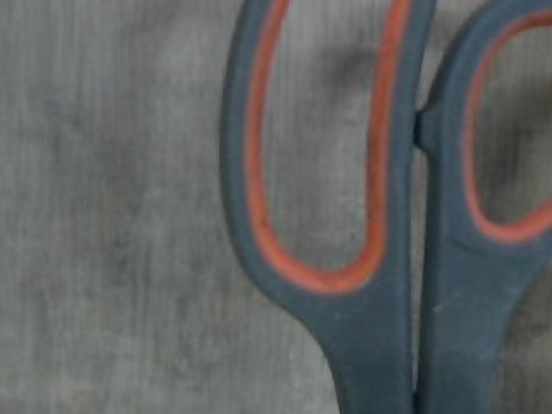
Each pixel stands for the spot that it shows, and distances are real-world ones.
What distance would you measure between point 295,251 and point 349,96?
0.121 ft

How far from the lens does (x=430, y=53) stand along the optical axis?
0.179 m

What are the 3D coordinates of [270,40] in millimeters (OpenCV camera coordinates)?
(-1, -30, 144)

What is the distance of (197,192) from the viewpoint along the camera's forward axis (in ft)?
0.588

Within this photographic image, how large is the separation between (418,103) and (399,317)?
0.058m

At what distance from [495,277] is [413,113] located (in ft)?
0.109

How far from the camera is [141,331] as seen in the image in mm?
184

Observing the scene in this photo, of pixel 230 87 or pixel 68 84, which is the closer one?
pixel 230 87

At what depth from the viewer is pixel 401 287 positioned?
0.470ft

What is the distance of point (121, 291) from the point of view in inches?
7.15

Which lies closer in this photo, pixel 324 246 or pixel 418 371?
pixel 418 371

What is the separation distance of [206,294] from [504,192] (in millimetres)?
73

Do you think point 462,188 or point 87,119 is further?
point 87,119

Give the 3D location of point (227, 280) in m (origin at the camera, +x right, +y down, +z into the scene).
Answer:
(-0.011, 0.017, 0.183)

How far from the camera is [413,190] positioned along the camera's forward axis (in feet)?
0.602

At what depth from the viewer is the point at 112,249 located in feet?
0.590

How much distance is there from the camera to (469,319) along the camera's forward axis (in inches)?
5.71

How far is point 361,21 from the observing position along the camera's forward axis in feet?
0.577

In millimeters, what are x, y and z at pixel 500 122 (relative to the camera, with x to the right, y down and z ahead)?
(52, -20, 183)

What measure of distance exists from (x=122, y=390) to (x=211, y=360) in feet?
0.067

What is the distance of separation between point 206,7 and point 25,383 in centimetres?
9.1
